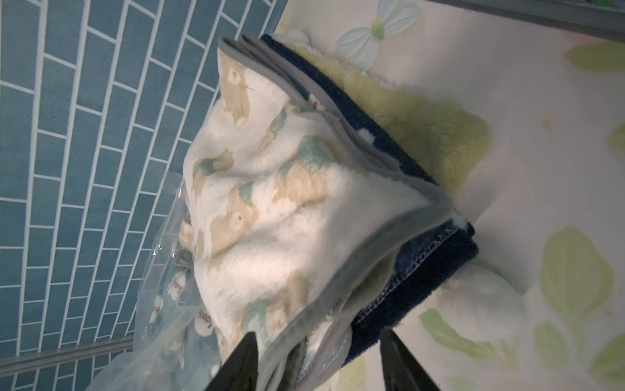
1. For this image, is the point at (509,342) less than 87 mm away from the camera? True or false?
false
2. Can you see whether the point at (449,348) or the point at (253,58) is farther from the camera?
point at (253,58)
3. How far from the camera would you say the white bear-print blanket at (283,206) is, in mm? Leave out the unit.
168
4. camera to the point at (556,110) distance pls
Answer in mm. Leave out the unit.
166
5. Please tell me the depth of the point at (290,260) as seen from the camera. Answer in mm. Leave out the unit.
141
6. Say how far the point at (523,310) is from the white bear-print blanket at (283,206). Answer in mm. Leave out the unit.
169
